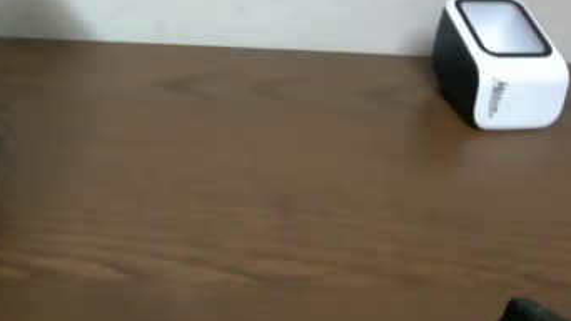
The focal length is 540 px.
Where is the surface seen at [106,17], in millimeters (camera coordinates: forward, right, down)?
(579, -199, -158)

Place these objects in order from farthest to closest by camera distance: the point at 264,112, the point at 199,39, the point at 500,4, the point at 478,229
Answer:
1. the point at 199,39
2. the point at 500,4
3. the point at 264,112
4. the point at 478,229

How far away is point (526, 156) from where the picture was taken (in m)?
0.483

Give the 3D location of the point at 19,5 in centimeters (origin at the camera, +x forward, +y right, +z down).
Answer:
(56.1, -29.2, -16.9)

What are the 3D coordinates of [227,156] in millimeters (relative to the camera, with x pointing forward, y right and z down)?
(437, -47, -3)

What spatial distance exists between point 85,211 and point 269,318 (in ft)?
0.490

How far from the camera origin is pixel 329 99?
53.3 cm

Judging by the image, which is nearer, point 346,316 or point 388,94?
point 346,316

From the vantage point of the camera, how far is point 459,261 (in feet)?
1.205

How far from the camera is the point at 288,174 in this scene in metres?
0.426

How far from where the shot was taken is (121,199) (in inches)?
14.93

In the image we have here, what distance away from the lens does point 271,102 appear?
51.9 centimetres

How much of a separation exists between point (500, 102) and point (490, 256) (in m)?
0.174

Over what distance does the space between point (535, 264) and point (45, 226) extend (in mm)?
322

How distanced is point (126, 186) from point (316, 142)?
0.165 meters

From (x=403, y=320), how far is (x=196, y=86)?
308 mm

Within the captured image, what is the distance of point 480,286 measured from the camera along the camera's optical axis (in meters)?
0.351

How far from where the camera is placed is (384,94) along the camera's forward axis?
21.82 inches

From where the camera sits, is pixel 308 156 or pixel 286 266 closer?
pixel 286 266

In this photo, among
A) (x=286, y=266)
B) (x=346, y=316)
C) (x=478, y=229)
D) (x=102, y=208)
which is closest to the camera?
(x=346, y=316)

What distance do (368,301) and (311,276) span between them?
0.119ft

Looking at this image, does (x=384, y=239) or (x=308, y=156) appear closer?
(x=384, y=239)

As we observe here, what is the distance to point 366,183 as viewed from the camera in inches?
16.78
